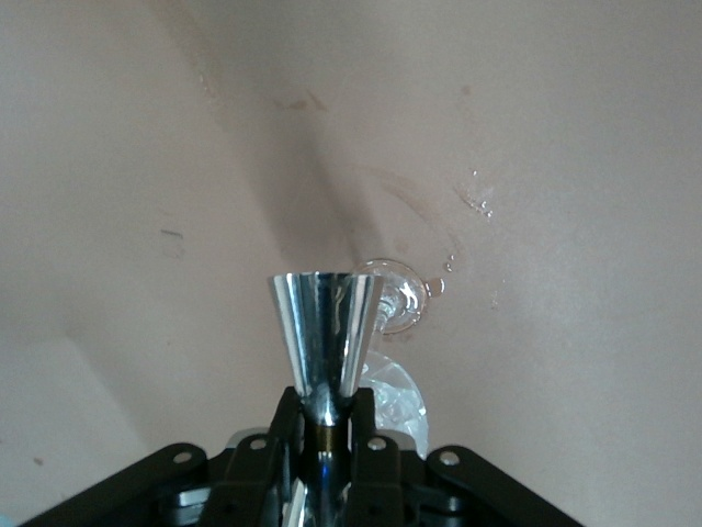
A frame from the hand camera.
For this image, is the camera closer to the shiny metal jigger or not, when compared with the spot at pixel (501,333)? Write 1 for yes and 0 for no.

1

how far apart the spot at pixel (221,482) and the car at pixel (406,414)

No car in this image.

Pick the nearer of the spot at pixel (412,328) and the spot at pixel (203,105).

The spot at pixel (203,105).

